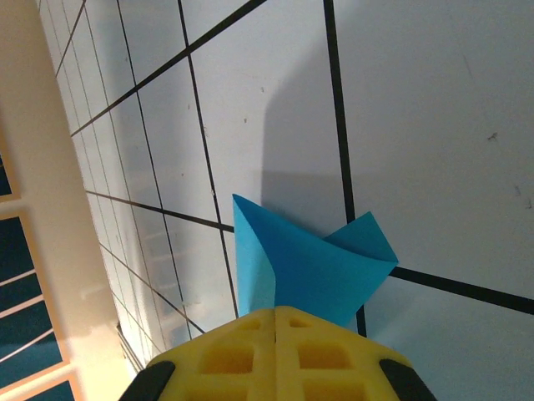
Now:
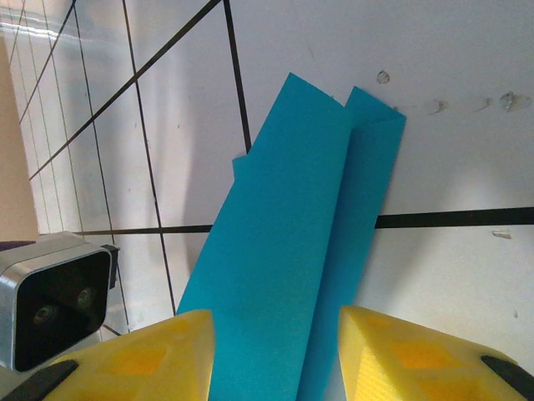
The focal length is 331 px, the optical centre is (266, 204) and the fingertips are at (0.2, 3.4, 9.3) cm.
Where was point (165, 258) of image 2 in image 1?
[226, 256]
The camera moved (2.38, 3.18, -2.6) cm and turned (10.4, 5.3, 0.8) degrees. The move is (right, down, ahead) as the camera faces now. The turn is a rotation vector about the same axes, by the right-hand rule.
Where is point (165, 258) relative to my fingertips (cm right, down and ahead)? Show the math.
Same point in image 1: (226, 256)
Lens distortion: small
Corrected for the turn = (226, 256) rotated by (-10.4, -5.3, -0.8) degrees = (193, 322)
Disparity in y = 322 - 258 = 64 px
Pixels from centre = 322 - 204 = 118 px
Depth = (focal length · move down - pixels from centre · move ahead) / disparity = (331 · 3.18 - 118 · (-2.6)) / 64 = (1052.58 - (-306.8)) / 64 = 1359.38 / 64 = 21.2 cm
Right of the camera = (x - centre x) · depth / focal length = (165 - 266) · 21.2 / 331 = -6.5 cm
Down from the camera = (y - centre y) · depth / focal length = (258 - 204) · 21.2 / 331 = 3.5 cm
Offset = (right, down, depth) - fingertips = (-6.5, 3.5, 21.2) - (0.2, 3.4, 9.3) = (-6.7, 0.1, 11.9) cm
Is that point where the fingertips would close? no
